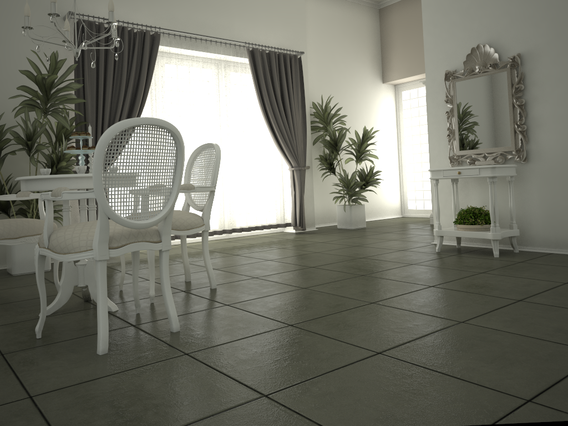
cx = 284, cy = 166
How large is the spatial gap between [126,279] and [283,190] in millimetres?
3341

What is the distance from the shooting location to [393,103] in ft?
30.4

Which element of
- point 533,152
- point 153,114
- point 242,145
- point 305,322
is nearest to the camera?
point 305,322

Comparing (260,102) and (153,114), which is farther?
(260,102)

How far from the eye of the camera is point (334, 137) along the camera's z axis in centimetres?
719

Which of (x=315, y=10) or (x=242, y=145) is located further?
(x=315, y=10)

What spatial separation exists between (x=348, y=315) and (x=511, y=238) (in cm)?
254

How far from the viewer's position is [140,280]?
12.9 feet

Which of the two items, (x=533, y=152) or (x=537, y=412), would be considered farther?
(x=533, y=152)

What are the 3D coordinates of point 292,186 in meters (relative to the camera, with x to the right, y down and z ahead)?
(0.11, 0.28, 6.96)

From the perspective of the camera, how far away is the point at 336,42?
8.41 m

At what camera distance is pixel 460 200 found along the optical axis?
16.7 ft

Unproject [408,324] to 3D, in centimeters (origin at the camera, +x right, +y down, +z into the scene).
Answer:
(62, 78, 243)

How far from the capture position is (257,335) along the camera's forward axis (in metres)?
2.35

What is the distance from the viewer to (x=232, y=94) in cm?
664

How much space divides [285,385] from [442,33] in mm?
4463

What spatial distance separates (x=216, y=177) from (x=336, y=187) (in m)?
4.90

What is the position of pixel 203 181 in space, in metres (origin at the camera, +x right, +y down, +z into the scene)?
(-0.61, 0.11, 3.69)

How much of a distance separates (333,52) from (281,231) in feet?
10.5

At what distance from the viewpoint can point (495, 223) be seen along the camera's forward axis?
189 inches

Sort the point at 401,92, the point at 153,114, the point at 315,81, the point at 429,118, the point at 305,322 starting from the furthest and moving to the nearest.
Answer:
the point at 401,92, the point at 315,81, the point at 153,114, the point at 429,118, the point at 305,322

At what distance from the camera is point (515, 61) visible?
4.60m

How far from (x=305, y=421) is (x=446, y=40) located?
4.59m
